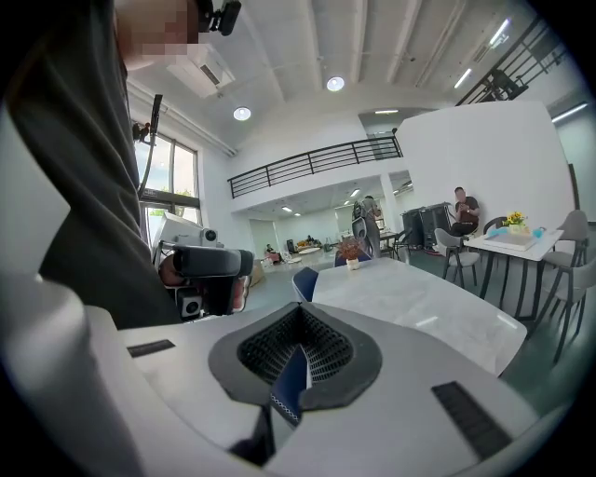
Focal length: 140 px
which is deeper pixel (324, 124) or pixel (258, 251)
Tell me briefly.
=> Comparing pixel (324, 124) with pixel (258, 251), the object at greater depth is pixel (258, 251).
Pixel (357, 246) further away than the table seen at (419, 308)? Return a boolean.
=> True
How far into the scene is pixel (191, 129), counting from the camera? Tell me briefly.
=> Pixel (191, 129) has a depth from the camera of 292 cm.
